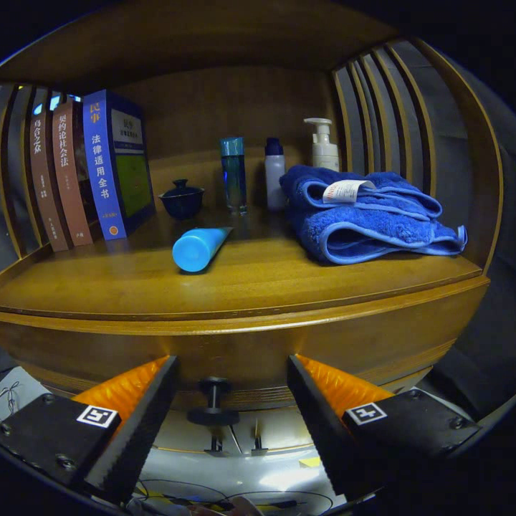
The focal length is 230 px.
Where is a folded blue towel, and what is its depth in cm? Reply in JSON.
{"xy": [367, 215], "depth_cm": 16.6}
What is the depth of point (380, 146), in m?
0.269
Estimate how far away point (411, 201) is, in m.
0.175
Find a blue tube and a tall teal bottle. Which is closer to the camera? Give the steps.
Blue tube: pixel (200, 246), depth: about 17.6 cm
Tall teal bottle: pixel (233, 174), depth: about 34.5 cm
Depths: 17.6 < 34.5
Closer to the camera: blue tube
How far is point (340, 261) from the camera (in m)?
0.171
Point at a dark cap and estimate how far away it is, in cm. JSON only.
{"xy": [274, 147], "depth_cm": 33.2}
